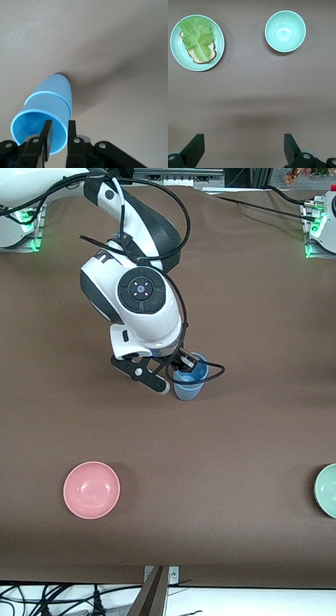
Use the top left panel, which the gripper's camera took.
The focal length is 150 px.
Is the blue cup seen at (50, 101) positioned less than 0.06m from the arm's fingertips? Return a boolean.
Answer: True
